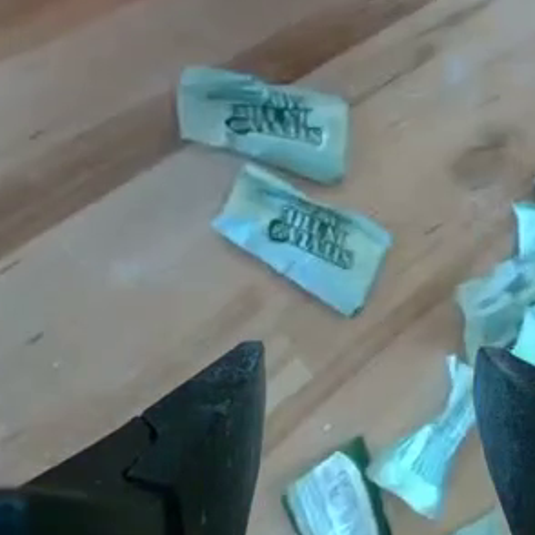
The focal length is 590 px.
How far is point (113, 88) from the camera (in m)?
0.17
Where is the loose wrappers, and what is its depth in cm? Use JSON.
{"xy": [301, 233], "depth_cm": 19.8}
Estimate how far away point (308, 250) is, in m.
0.20
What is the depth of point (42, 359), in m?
0.17
